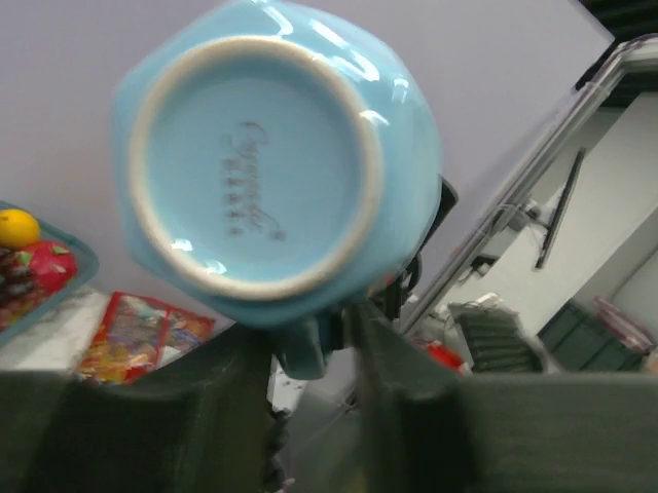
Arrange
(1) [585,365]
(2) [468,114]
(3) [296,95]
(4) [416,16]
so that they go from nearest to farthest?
(3) [296,95]
(4) [416,16]
(2) [468,114]
(1) [585,365]

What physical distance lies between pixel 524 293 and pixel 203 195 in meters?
3.191

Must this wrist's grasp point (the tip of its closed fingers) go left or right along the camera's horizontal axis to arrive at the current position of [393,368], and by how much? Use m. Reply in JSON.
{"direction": "right", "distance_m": 0.019}

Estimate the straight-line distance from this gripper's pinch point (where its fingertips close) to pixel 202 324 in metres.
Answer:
0.757

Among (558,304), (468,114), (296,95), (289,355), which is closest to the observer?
(296,95)

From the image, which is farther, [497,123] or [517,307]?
[517,307]

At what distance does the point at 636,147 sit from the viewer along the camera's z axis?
2.725 metres

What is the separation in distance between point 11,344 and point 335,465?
593mm

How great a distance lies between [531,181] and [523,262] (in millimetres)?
2503

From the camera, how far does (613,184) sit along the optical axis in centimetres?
274.4

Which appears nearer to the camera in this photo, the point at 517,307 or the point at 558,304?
the point at 558,304

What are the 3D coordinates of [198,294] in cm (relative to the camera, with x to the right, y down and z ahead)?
(-2.6, 0.9, 8.0)

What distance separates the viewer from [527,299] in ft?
9.445

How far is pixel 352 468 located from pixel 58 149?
0.834 m

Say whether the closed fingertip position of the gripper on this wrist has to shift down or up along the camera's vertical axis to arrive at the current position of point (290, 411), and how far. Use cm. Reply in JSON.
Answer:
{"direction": "down", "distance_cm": 21.5}

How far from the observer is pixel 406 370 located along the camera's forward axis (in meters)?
0.079

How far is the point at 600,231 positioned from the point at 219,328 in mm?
2724

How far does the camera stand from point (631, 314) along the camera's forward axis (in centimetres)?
257.0

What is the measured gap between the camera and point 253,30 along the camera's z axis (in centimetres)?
7.2

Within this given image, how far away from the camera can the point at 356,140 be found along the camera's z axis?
0.072m

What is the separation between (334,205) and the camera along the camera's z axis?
77 millimetres

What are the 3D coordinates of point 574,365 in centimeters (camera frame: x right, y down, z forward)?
(144.4, 67.8, 237.4)

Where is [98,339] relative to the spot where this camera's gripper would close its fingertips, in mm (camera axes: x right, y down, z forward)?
(-382, 128, 515)

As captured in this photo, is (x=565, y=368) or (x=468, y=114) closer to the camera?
(x=468, y=114)

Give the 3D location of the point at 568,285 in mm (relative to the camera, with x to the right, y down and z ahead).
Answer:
(1590, 226, 2688)

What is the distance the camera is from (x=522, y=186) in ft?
2.580
